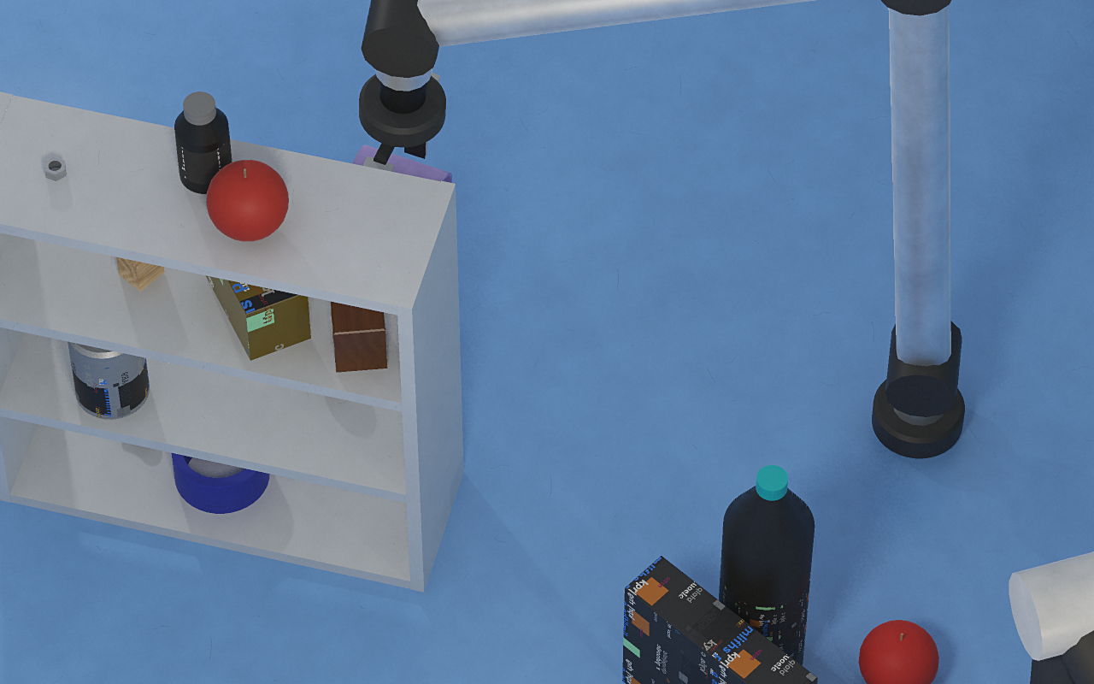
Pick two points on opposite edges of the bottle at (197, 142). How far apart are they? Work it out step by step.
True span ~ 5.0 cm
Edge pixels: (176, 145), (229, 139)
Span in the image = sqrt((229 - 176)**2 + (145 - 139)**2) = 53 px
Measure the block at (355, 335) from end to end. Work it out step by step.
True span ~ 4.9 cm
Edge pixels: (333, 337), (384, 333)
Span in the image = sqrt((384 - 333)**2 + (337 - 333)**2) = 51 px
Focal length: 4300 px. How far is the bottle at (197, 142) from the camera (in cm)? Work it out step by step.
Depth = focal length * true span / span in the image = 4300 * 5.0 / 53 = 405.7 cm
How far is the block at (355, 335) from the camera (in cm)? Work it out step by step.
Depth = focal length * true span / span in the image = 4300 * 4.9 / 51 = 413.1 cm
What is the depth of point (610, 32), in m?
4.799
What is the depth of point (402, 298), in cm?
398.0
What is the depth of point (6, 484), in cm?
439.4
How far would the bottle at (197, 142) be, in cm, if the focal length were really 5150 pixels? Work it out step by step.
Depth = focal length * true span / span in the image = 5150 * 5.0 / 53 = 485.8 cm
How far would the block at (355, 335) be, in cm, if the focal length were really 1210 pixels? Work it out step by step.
Depth = focal length * true span / span in the image = 1210 * 4.9 / 51 = 116.3 cm
